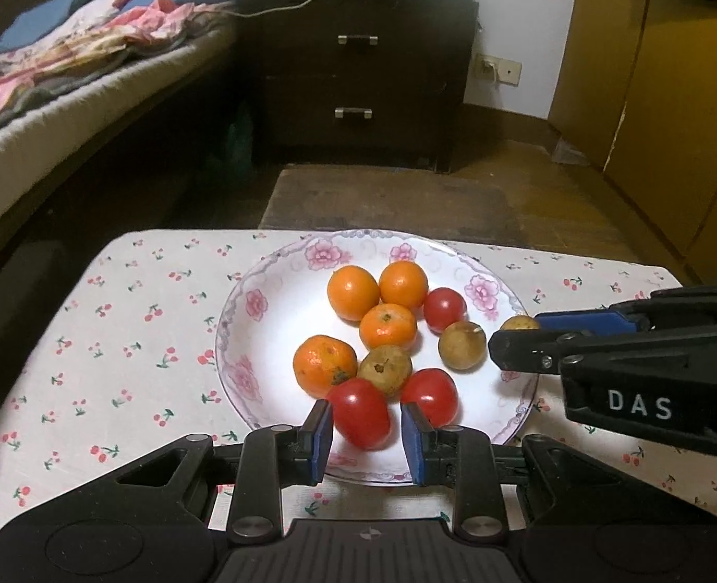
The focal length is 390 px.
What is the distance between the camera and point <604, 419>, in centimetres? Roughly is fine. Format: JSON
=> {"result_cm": 9}
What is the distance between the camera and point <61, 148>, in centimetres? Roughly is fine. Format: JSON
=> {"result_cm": 28}
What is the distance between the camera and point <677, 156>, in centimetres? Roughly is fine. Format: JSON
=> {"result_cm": 63}
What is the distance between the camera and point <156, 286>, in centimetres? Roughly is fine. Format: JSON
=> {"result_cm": 28}
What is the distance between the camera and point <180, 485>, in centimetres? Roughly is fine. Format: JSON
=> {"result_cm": 7}
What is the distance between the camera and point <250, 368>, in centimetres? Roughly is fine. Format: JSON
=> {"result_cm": 21}
